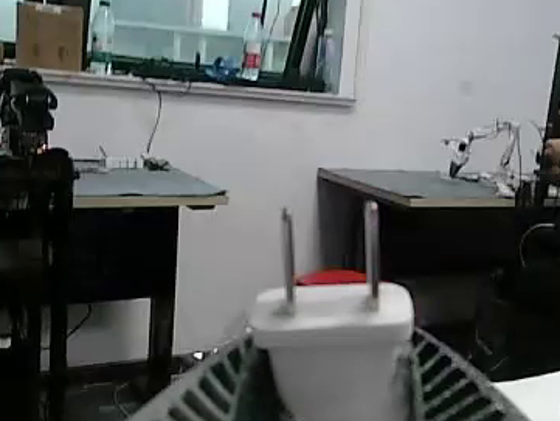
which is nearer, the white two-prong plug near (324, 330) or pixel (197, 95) the white two-prong plug near (324, 330)
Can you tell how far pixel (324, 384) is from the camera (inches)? 4.5 inches
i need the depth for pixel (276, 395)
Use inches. 4.7 inches
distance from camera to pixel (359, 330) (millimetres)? 111 millimetres
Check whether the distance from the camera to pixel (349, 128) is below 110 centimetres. nope
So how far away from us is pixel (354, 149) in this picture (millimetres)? 2308 millimetres
